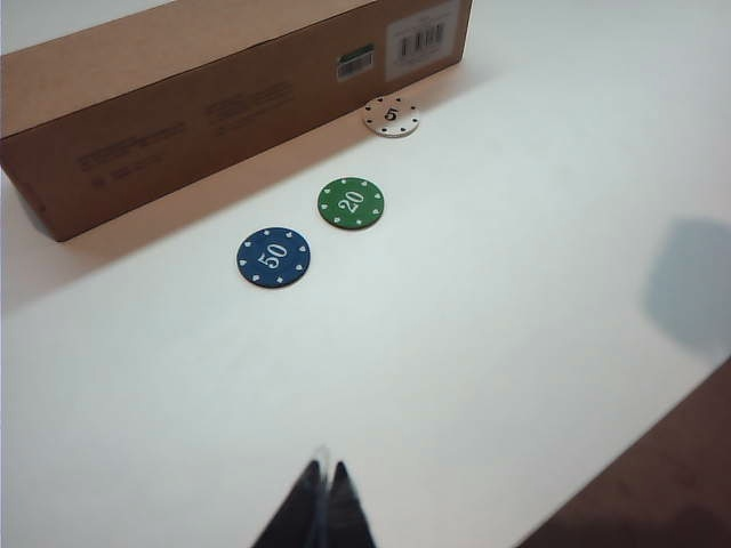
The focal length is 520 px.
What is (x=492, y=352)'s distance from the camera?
0.818 ft

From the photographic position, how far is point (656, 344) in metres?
0.255

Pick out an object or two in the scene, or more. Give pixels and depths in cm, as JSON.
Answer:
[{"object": "white chip", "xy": [391, 114], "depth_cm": 34.1}, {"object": "green chip", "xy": [351, 202], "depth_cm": 29.7}, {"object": "blue chip", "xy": [272, 257], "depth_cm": 27.3}]

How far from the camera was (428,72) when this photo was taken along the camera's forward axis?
365 mm

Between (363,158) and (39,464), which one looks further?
(363,158)

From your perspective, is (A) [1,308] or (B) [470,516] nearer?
(B) [470,516]

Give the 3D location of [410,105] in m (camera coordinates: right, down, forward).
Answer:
(0.024, -0.114, 0.347)

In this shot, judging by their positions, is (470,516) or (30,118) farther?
(30,118)

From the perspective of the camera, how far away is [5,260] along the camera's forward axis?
0.875 ft

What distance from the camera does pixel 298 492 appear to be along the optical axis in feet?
0.284

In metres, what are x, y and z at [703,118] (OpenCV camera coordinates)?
(0.224, -0.107, 0.355)

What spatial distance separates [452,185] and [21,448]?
0.249 meters

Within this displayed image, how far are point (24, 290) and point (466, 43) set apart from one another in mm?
332

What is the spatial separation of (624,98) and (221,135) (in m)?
0.273

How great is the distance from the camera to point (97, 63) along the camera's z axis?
254 mm

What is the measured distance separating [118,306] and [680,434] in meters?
0.269

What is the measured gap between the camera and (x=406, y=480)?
21.5cm

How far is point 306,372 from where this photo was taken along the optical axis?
0.239 metres
